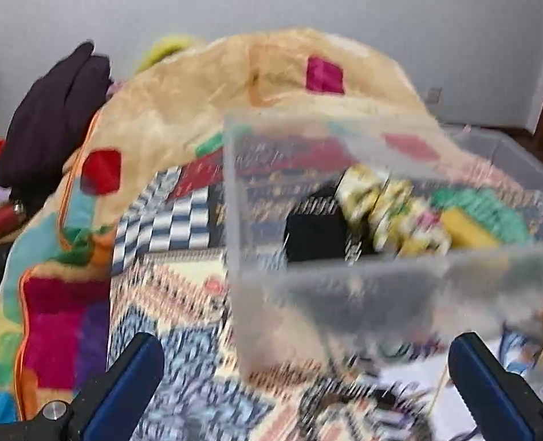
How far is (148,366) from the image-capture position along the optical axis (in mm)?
93

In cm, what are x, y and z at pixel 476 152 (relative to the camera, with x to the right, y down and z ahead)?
(19.4, -6.8, 29.1)

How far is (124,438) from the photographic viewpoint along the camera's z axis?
0.073 m

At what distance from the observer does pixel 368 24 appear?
1.393m

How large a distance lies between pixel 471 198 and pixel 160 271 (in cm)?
25.0

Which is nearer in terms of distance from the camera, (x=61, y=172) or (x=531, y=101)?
(x=61, y=172)

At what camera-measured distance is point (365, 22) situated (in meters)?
1.381

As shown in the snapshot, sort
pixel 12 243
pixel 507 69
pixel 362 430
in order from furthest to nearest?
pixel 507 69 → pixel 12 243 → pixel 362 430

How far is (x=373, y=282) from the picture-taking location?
0.134 meters

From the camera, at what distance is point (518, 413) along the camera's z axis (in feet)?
0.184

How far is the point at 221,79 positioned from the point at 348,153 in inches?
17.55

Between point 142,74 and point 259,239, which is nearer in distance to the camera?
point 259,239

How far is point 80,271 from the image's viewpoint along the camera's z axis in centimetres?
36.4

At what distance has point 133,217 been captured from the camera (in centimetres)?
29.4

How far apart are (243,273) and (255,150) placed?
6.38 inches

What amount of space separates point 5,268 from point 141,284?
1.325 ft

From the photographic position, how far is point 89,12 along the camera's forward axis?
1129 millimetres

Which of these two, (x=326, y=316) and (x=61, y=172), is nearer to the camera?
(x=326, y=316)

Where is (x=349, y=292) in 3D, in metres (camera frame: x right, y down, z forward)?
(0.031, 0.029, 0.136)

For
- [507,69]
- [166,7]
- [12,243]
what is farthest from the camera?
[507,69]

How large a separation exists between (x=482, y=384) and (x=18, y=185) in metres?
0.825

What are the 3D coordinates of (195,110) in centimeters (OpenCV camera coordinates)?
(-14.5, -20.4, 62.6)

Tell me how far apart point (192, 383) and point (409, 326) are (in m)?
0.116
